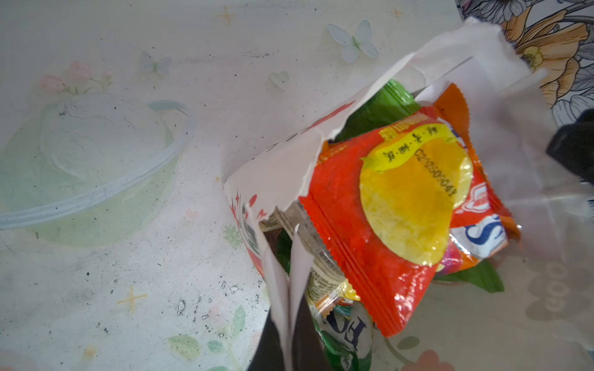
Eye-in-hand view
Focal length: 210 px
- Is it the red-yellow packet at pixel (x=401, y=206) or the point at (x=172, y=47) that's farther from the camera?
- The point at (x=172, y=47).
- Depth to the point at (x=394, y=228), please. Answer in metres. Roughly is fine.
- 0.09 metres.
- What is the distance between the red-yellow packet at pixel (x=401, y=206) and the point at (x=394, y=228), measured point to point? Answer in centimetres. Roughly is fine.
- 1 centimetre.
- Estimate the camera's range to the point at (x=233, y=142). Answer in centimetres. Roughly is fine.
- 33 centimetres.
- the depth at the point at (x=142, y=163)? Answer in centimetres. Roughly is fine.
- 29 centimetres.
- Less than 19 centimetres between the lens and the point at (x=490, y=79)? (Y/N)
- Y.
